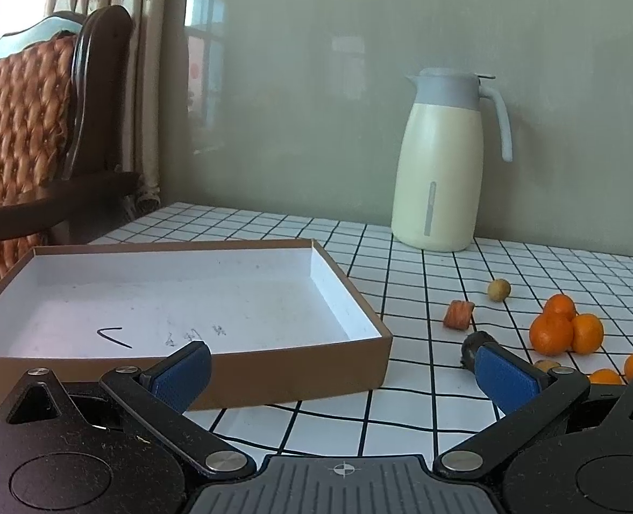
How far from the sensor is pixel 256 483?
0.057 meters

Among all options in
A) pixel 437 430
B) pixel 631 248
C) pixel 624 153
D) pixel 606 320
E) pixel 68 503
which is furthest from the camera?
pixel 631 248

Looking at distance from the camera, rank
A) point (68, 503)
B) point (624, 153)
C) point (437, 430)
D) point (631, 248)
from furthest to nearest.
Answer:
1. point (631, 248)
2. point (624, 153)
3. point (437, 430)
4. point (68, 503)

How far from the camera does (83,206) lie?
0.610m

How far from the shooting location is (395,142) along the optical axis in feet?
2.189

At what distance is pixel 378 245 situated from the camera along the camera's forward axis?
591 millimetres

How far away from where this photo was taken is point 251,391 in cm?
25.3

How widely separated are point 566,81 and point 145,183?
0.824 metres

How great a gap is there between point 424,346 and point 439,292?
11.9 centimetres

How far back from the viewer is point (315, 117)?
0.684 m

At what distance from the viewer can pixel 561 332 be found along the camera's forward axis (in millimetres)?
305

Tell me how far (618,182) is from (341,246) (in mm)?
540

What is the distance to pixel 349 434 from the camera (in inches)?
9.33

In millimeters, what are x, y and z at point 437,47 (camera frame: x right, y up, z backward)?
(203, 360, -600)

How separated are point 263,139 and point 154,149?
0.757ft

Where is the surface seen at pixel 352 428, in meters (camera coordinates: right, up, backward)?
(0.022, -0.111, -0.242)

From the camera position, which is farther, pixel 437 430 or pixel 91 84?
pixel 91 84

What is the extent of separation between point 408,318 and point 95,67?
0.664m

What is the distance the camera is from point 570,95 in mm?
567

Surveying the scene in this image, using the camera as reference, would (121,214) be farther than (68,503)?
Yes

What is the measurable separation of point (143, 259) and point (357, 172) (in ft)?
1.373

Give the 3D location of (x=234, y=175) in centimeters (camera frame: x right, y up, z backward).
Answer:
(-15.9, 15.5, -75.1)

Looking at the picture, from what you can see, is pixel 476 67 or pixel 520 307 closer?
pixel 520 307
